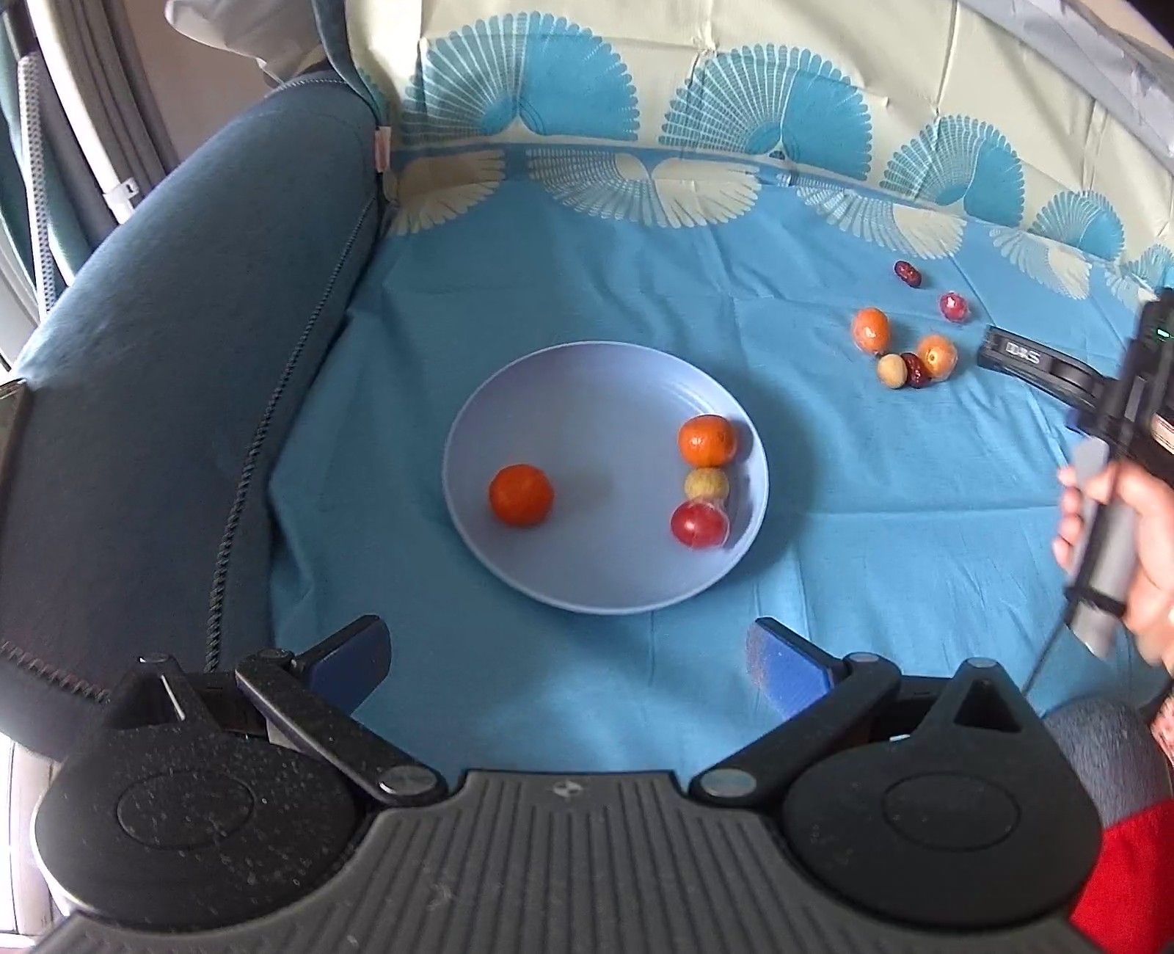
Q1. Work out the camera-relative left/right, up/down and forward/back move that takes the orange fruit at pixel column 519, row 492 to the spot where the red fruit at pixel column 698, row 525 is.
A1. 101mm to the right; 19mm down; 6mm back

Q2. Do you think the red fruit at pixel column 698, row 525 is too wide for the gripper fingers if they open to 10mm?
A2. Yes

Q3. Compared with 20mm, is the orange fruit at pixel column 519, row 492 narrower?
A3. No

